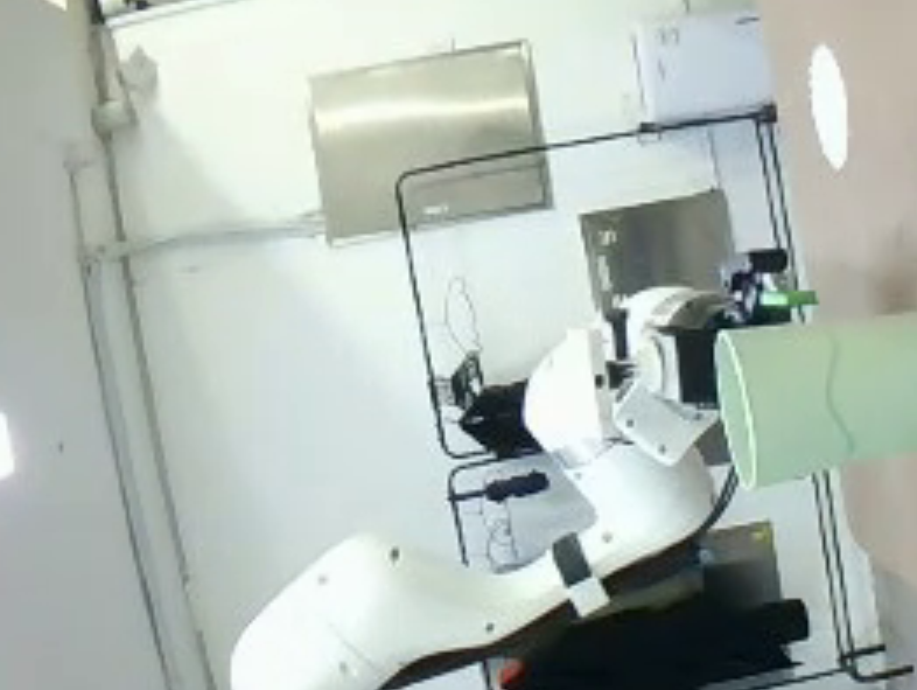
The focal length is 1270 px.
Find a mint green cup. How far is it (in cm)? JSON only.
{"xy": [827, 394], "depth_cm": 63.3}
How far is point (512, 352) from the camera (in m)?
4.255
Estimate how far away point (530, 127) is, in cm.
419.0
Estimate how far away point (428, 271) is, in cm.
421.9
